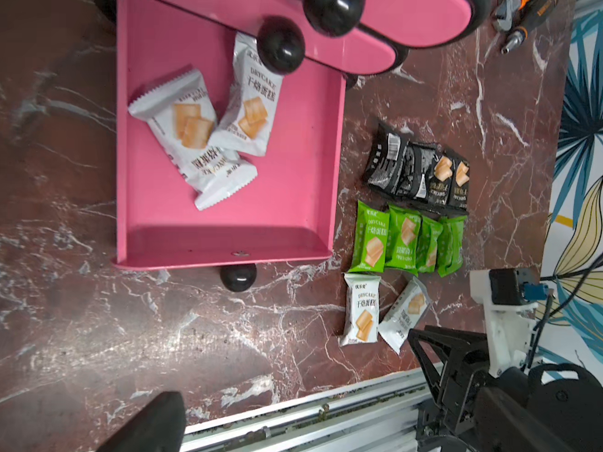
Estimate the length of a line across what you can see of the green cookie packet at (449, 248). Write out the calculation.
Actual span: about 7.8 cm
Edges: (448, 274), (452, 218)
Apparent span = sqrt((452 - 448)^2 + (274 - 218)^2) = 56 px
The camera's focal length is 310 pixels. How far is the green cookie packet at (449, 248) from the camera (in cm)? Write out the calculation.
Distance = focal length * actual span / apparent span = 310 * 7.8 / 56 = 43.2 cm
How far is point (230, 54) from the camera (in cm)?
25.5
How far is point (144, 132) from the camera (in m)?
0.23
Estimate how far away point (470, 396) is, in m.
0.28
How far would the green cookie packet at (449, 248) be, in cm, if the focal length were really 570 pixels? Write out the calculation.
Distance = focal length * actual span / apparent span = 570 * 7.8 / 56 = 79.4 cm
